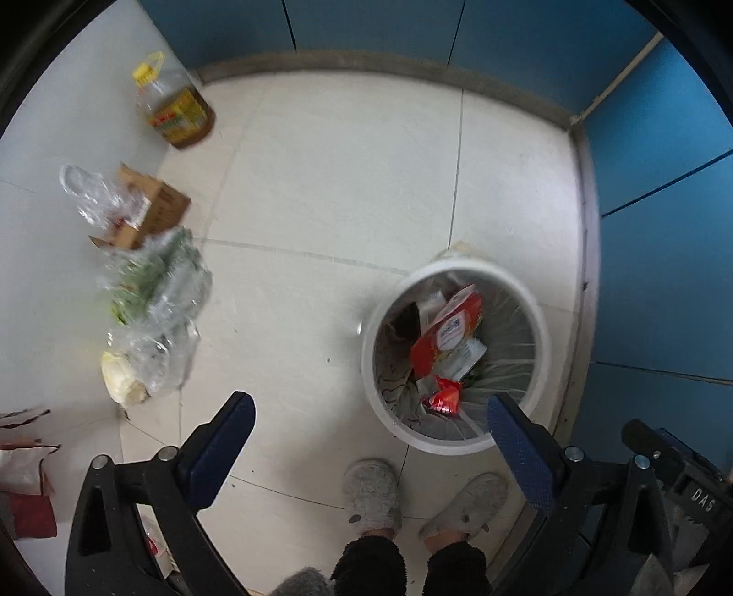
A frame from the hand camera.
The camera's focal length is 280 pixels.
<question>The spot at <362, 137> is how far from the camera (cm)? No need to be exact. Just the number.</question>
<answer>60</answer>
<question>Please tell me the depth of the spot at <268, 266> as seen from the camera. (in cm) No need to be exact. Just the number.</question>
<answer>60</answer>
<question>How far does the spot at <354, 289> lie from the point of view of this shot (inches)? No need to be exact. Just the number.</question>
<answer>23</answer>
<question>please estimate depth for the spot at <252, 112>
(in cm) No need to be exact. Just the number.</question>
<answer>62</answer>
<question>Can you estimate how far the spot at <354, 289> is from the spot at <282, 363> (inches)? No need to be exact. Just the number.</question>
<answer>9</answer>
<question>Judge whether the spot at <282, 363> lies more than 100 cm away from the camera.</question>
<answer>No.</answer>
